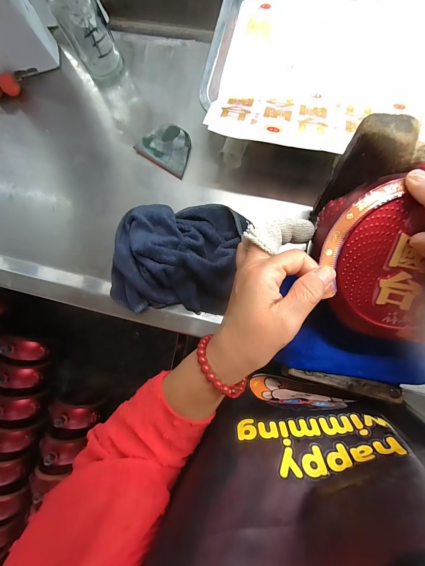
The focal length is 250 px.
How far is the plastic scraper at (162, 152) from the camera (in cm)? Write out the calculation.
Opposite edges: (134, 145), (183, 176)
Physical span ≈ 8.2 cm
Span in the image = √((183 − 134)² + (176 − 145)²) = 58 px
Depth = focal length × physical span ÷ span in the image = 250 × 8.2 ÷ 58 = 35.3 cm
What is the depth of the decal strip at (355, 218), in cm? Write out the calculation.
Opposite edges: (400, 178), (318, 264)
Physical span ≈ 9.5 cm
Span in the image = √((400 − 318)² + (264 − 178)²) = 119 px
Depth = focal length × physical span ÷ span in the image = 250 × 9.5 ÷ 119 = 20.0 cm
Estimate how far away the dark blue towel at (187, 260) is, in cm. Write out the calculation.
Opposite edges: (111, 261), (235, 260)
Physical span ≈ 15.4 cm
Span in the image = √((235 − 111)² + (261 − 260)²) = 124 px
Depth = focal length × physical span ÷ span in the image = 250 × 15.4 ÷ 124 = 31.0 cm
